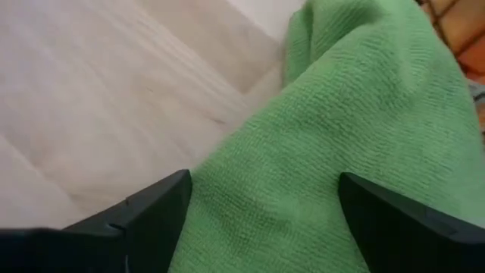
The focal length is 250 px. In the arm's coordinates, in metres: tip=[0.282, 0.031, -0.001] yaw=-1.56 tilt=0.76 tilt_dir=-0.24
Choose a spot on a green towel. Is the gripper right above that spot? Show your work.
Green towel: pixel (341, 114)
Spot straight below the gripper: (267, 179)
Offset right in the picture: about 0.027 m
Offset up in the picture: about 0.026 m
Picture right, in the arm's axes = (cos(yaw), sin(yaw)) = (cos(-1.56), sin(-1.56)) = (0.011, -1.000)
Picture up, in the arm's axes = (-sin(yaw), cos(yaw)) = (1.000, 0.011)
Move = offset right * picture right + offset up * picture up = 0.027 * (0.011, -1.000) + 0.026 * (1.000, 0.011) = (0.026, -0.027) m
New position = tip + move = (0.282, 0.031) + (0.026, -0.027) = (0.308, 0.004) m
Distance to move = sqrt(0.026^2 + (-0.027)^2) = 0.037 m
Lined up (within 0.02 m)? 0.037 >= 0.02, so no
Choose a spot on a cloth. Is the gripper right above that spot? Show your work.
Cloth: pixel (303, 174)
Spot straight below the gripper: (267, 179)
Offset right in the picture: about 0.014 m
Offset up in the picture: about 0.001 m
Picture right, in the arm's axes = (cos(yaw), sin(yaw)) = (cos(-1.56), sin(-1.56)) = (0.011, -1.000)
Picture up, in the arm's axes = (-sin(yaw), cos(yaw)) = (1.000, 0.011)
Move = offset right * picture right + offset up * picture up = 0.014 * (0.011, -1.000) + 0.001 * (1.000, 0.011) = (0.001, -0.014) m
New position = tip + move = (0.282, 0.031) + (0.001, -0.014) = (0.283, 0.017) m
Distance to move = sqrt(0.001^2 + (-0.014)^2) = 0.014 m
Lined up (within 0.02 m)? 0.014 < 0.02, so yes
